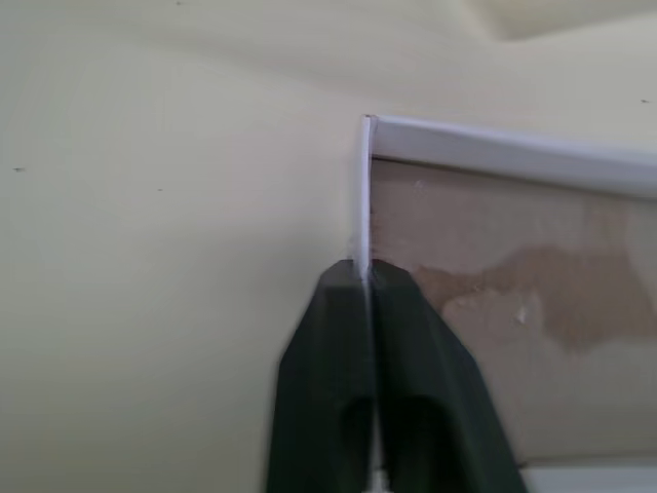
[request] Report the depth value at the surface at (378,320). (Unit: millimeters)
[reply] 70 mm.
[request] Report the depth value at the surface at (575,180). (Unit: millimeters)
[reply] 131 mm.
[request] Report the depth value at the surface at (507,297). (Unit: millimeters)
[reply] 114 mm.
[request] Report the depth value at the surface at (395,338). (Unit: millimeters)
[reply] 66 mm.
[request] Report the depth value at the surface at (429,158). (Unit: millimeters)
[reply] 118 mm.
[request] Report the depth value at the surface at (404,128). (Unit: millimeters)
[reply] 109 mm.
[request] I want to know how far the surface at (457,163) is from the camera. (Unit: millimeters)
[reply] 121 mm.
